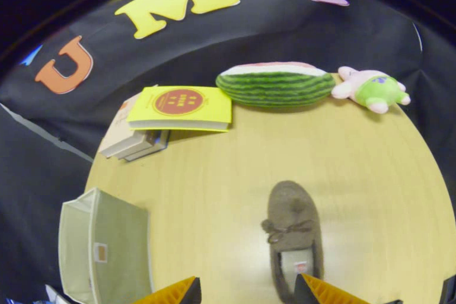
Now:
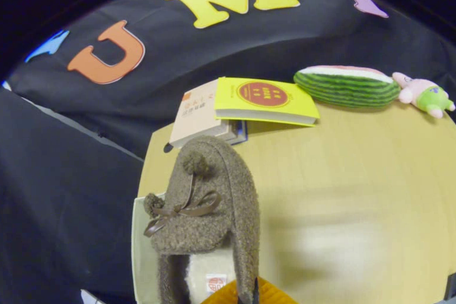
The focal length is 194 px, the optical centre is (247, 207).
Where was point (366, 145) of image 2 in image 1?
[278, 149]
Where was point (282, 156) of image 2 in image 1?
[190, 163]
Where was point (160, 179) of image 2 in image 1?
[97, 184]
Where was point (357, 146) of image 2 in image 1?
[268, 150]
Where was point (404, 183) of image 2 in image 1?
[318, 191]
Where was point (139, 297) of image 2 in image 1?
[65, 289]
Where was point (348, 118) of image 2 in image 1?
[268, 120]
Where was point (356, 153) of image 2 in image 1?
[264, 158]
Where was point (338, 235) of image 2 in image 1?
[227, 247]
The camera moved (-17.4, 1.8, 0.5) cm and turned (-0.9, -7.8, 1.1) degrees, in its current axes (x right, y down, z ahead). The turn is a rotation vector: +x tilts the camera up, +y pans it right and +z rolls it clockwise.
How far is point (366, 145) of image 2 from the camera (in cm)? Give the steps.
Same point in image 1: (278, 149)
Lens distortion: too large to triangulate
Depth by eye ≈ 39.8 cm
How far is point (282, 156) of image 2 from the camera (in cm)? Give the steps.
Same point in image 1: (190, 163)
Lens distortion: too large to triangulate
Depth by eye ≈ 47.8 cm
